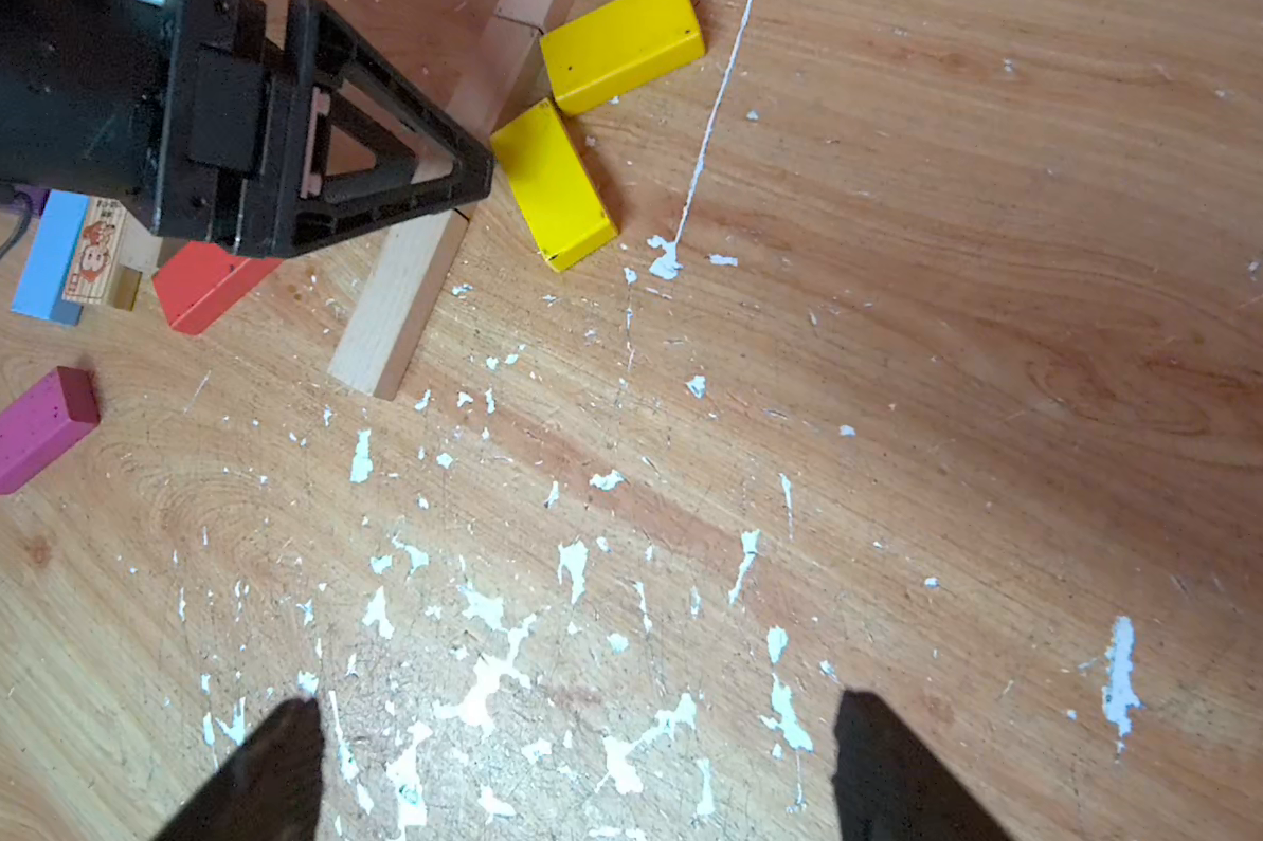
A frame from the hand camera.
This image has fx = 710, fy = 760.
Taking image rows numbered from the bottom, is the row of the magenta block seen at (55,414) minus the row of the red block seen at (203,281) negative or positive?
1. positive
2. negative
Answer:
2.
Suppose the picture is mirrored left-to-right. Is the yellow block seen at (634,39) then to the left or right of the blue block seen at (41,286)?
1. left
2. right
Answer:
1.
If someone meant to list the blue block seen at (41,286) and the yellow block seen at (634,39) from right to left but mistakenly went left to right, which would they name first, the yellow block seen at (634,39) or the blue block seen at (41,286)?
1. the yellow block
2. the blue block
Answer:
2.
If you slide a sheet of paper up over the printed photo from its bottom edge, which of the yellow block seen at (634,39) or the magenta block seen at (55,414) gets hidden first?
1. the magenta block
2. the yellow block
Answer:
1.
